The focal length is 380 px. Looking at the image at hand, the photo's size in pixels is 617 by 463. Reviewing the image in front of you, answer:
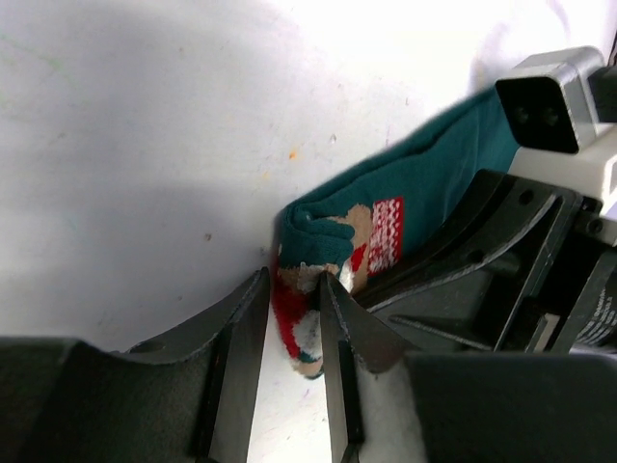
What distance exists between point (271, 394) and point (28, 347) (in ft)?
0.55

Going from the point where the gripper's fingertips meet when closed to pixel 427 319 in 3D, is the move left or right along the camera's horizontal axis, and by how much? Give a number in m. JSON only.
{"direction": "right", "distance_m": 0.062}

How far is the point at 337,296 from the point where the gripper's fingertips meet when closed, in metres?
0.04

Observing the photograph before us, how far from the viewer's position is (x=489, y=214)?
0.18 metres

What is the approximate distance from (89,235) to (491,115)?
0.22 meters

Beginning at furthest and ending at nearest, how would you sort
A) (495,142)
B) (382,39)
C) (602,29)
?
(602,29)
(495,142)
(382,39)

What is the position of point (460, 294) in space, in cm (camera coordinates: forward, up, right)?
(17.3, -2.8, 7.1)

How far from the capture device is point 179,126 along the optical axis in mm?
108

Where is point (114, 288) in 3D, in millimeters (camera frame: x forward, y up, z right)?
(111, -16, -57)

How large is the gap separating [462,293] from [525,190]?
5.3cm

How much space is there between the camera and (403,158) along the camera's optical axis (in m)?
0.18

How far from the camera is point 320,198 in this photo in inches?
6.08

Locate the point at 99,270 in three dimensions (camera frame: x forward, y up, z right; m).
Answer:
(0.106, -0.010, -0.059)

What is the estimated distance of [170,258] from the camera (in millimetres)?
121

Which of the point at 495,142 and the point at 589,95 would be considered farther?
the point at 495,142

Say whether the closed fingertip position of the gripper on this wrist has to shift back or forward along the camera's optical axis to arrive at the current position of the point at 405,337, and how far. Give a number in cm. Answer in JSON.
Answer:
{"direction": "forward", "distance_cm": 2.6}

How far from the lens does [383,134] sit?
0.17m

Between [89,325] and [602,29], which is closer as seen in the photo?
[89,325]

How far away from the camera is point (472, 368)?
3.3 cm

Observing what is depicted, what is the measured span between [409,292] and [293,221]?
63mm

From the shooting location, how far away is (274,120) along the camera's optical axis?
0.423 ft

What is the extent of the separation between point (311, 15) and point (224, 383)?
0.12 m

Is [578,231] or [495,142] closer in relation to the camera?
[578,231]

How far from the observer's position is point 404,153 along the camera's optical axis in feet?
0.61

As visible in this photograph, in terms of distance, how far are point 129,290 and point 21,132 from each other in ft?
0.17

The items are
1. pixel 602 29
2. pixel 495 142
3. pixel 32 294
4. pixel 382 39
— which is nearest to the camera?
pixel 32 294

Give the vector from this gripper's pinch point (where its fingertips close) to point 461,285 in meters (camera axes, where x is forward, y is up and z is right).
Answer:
(0.022, -0.006, 0.076)
